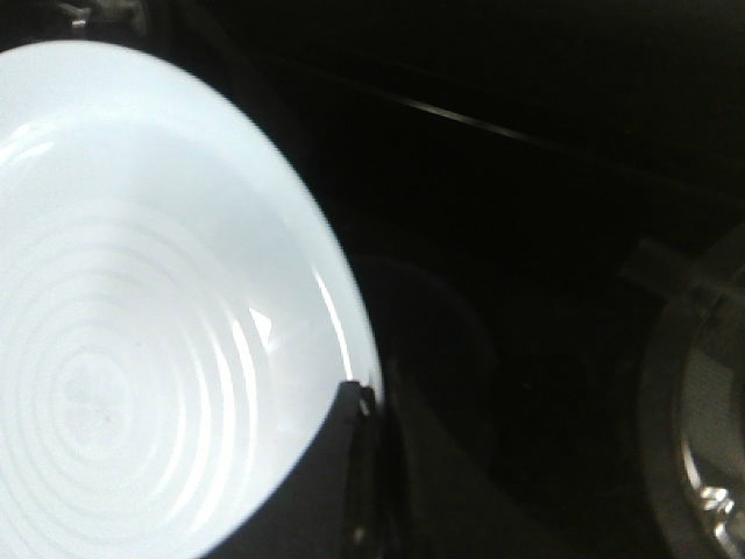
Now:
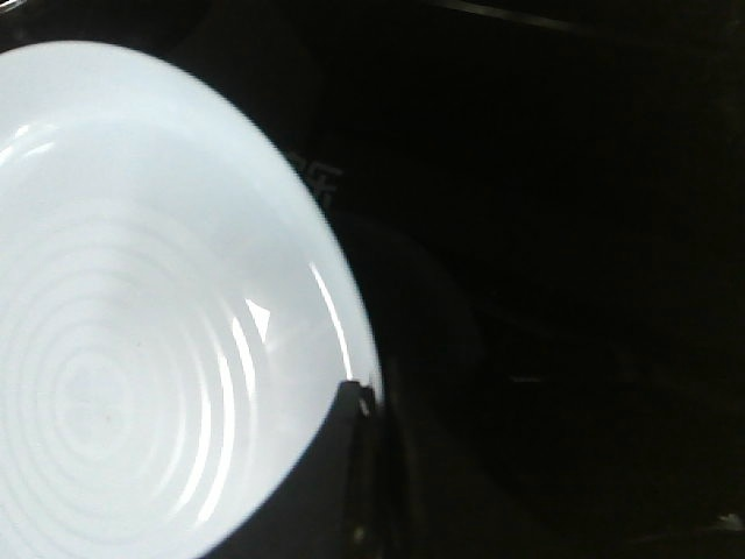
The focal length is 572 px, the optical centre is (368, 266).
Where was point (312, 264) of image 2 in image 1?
moved
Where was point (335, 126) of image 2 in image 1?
hidden
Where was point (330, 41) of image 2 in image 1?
hidden
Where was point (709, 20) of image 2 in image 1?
[615, 355]
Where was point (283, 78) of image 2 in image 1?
hidden
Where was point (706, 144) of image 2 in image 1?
[607, 461]
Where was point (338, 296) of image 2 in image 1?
moved
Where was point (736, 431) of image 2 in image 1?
out of view
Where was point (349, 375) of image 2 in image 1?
moved
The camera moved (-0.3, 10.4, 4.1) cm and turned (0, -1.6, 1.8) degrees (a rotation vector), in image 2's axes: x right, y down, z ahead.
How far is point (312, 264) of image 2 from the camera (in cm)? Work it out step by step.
In image 1: it moved, so can't triangulate
Depth: about 12.2 cm
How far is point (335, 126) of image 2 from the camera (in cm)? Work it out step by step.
In image 1: hidden, so can't triangulate
Depth: about 20.4 cm
